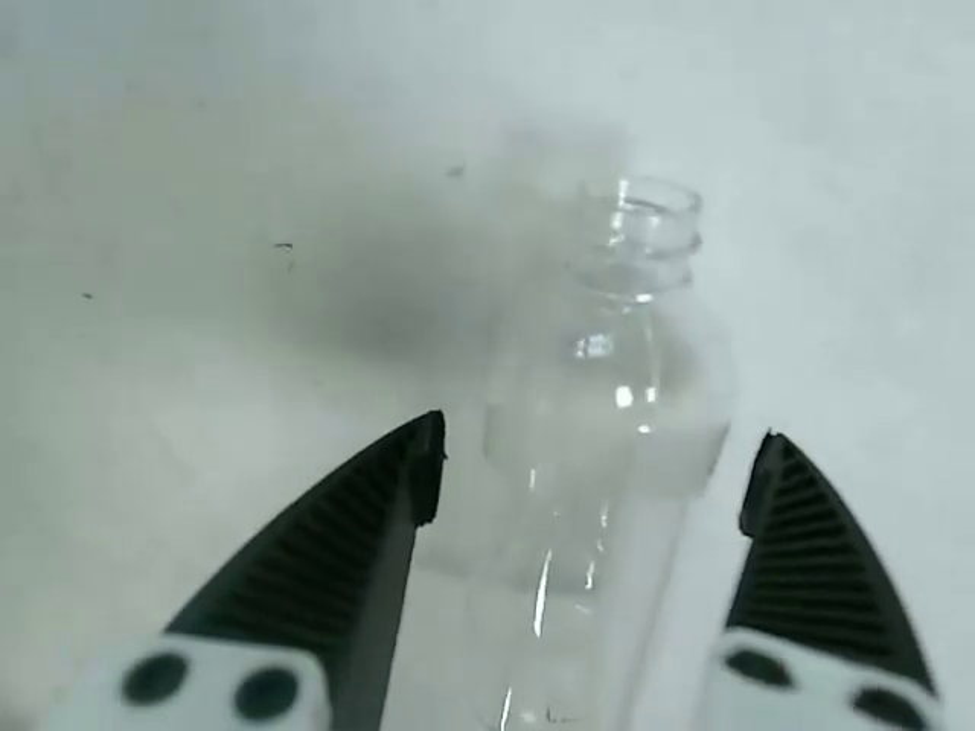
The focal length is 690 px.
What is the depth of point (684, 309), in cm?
13.2
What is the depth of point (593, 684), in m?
0.190
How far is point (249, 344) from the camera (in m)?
0.145
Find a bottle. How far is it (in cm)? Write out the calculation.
Pixel: (611, 396)
Edge pixels: (484, 433), (704, 484)
Size in pixels = sqrt((704 - 484)^2 + (484 - 433)^2) = 226 px
True size ≈ 5.0 cm
Depth = focal length * true size / size in pixels = 690 * 5.0 / 226 = 15.3 cm
